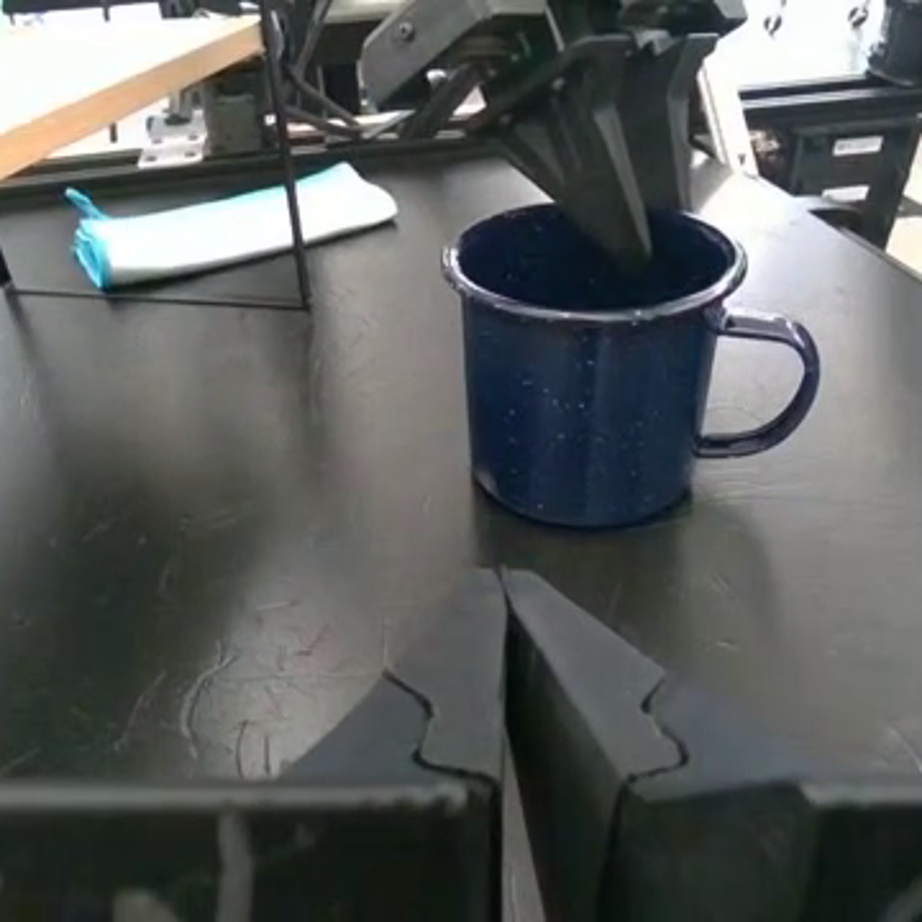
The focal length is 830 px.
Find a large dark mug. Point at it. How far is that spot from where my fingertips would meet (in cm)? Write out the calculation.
Where the fingertips would meet: at (503, 616), depth ≈ 11.0 cm
Large dark mug: at (592, 336), depth ≈ 24.6 cm
Forward = object depth - fingertip depth = 24.6 - 11.0 = 13.6 cm
Right of the fingertips ≈ 3.9 cm
Down from the fingertips ≈ -5.9 cm
Distance = √(forward² + right² + down²) = √(13.6² + 3.9² + (-5.9)²) = 15.3 cm
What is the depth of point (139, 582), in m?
0.286
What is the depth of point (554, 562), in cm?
28.2
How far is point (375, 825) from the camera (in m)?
0.035
